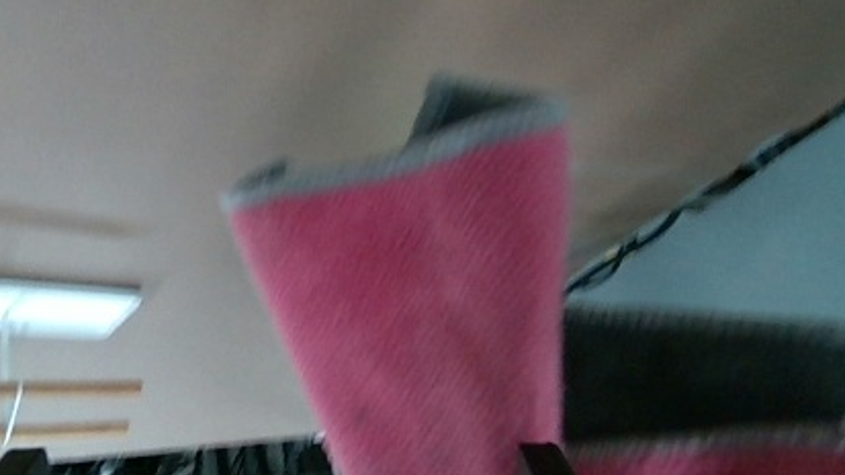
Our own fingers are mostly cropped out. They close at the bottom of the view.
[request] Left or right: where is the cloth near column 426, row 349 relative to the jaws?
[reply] right
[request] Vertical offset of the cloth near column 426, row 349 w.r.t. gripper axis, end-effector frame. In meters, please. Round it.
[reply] 0.02 up
